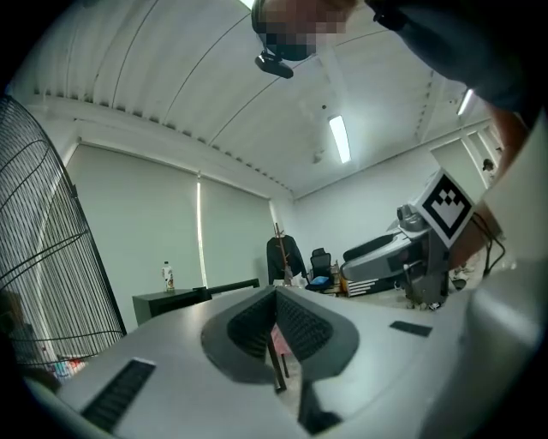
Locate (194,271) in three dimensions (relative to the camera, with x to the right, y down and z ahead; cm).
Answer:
(-101.5, 69.9, 148.9)

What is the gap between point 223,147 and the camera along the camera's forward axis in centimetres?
214.6

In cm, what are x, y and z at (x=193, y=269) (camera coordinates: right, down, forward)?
(-103.6, 67.5, 148.4)

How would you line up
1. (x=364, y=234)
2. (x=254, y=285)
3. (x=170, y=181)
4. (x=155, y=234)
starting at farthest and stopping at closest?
(x=364, y=234), (x=170, y=181), (x=155, y=234), (x=254, y=285)

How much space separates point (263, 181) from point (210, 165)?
1409 mm

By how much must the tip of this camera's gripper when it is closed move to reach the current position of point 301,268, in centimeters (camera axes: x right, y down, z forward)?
(52.2, 85.2, 209.2)

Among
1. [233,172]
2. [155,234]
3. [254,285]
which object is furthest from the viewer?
[233,172]

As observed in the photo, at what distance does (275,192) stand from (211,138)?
2175 mm

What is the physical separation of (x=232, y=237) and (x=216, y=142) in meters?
1.712

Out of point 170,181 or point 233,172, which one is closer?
point 170,181

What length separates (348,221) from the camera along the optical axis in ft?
10.821

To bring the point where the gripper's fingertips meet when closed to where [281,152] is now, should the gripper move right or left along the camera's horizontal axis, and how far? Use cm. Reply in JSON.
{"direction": "right", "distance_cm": 18.4}

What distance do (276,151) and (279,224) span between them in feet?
5.736

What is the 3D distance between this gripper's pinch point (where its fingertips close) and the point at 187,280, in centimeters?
180.6

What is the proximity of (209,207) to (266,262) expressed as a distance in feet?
5.127

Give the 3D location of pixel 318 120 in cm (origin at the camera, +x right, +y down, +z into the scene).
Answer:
(82.6, -172.9, 190.2)

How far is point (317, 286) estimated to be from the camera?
3.023 metres

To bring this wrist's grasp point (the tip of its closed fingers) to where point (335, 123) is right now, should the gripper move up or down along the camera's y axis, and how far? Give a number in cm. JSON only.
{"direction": "up", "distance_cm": 145.2}

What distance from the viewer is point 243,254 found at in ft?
7.391

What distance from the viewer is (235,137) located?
6.565 ft

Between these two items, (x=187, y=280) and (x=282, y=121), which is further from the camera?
(x=282, y=121)

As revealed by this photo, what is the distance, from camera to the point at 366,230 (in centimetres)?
298.1

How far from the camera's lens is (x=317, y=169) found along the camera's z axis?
3.319 m

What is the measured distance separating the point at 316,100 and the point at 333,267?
12.059 feet

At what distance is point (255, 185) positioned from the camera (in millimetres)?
3009

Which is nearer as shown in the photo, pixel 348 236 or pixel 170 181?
pixel 170 181

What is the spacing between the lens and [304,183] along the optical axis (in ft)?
12.971
